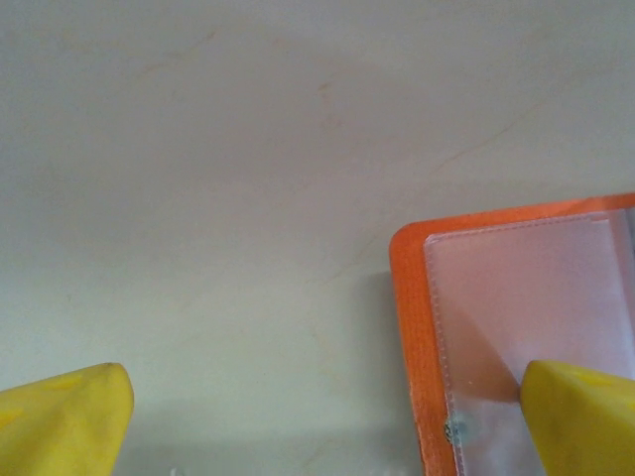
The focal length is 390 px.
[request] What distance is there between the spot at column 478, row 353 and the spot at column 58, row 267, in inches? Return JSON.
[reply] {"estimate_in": 5.3}
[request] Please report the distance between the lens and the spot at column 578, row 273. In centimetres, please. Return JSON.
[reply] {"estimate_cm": 11.2}
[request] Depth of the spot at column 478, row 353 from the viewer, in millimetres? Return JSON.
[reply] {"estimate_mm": 109}
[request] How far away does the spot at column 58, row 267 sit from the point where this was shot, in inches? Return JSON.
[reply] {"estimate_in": 5.0}
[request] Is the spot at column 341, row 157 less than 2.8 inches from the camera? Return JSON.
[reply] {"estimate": false}
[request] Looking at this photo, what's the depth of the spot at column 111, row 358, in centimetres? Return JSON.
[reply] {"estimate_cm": 12.4}
